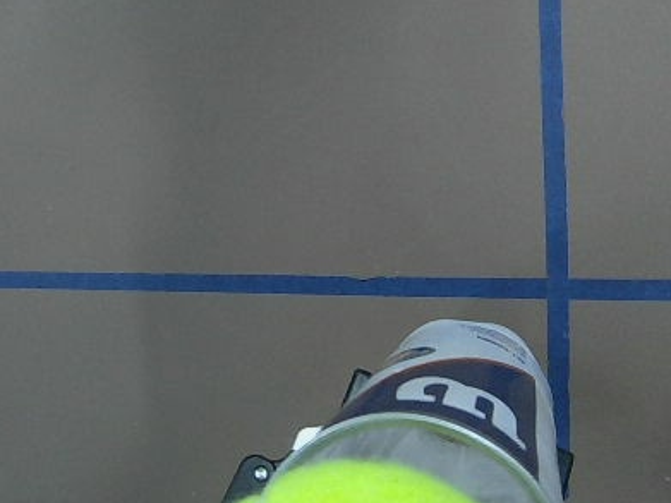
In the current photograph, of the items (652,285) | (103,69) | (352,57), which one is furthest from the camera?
(103,69)

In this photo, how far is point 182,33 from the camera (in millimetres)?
428

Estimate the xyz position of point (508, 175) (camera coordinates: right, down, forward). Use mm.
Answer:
(84, -37, 391)

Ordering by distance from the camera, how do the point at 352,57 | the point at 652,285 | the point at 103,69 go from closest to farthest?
the point at 652,285 → the point at 352,57 → the point at 103,69

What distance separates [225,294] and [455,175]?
137 mm

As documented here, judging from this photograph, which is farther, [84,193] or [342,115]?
[84,193]

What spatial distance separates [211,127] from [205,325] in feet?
0.354

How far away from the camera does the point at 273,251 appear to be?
0.420 metres

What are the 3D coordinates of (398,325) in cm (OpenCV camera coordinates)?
(3.2, 3.7, 40.7)

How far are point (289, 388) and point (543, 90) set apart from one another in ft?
0.652

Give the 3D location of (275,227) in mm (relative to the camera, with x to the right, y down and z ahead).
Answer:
(-32, -13, 420)

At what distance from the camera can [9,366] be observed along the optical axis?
1.513 ft

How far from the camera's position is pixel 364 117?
406mm

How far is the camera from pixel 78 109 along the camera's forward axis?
444mm

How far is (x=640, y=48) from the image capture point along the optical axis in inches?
14.77

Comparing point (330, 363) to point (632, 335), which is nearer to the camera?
point (632, 335)

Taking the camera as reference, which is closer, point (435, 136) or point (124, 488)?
point (435, 136)

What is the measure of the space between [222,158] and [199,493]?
18.4 centimetres

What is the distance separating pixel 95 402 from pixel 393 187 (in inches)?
8.26

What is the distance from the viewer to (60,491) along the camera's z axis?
0.456 meters

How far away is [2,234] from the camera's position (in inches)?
18.08

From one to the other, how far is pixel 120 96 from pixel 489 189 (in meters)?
0.209

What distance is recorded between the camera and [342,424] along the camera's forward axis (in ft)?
0.615
